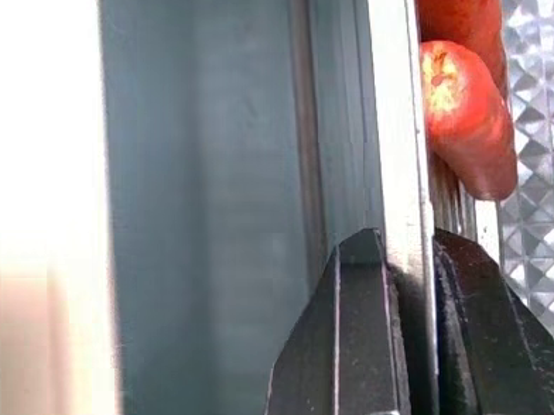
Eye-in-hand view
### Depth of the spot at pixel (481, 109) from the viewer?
around 0.093 metres

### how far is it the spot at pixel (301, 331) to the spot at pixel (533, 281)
around 0.204 metres

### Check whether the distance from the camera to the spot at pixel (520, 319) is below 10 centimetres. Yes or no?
yes

